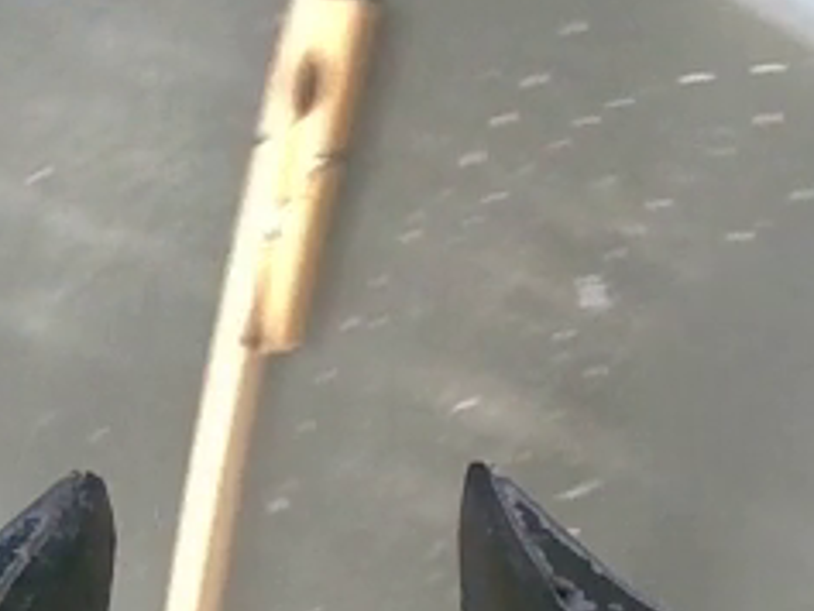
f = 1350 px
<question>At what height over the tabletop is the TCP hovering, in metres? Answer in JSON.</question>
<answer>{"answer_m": 0.188}</answer>
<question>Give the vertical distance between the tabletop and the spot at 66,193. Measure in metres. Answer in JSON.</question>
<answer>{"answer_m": 0.000}</answer>
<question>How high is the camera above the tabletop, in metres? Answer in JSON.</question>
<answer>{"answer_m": 0.326}</answer>
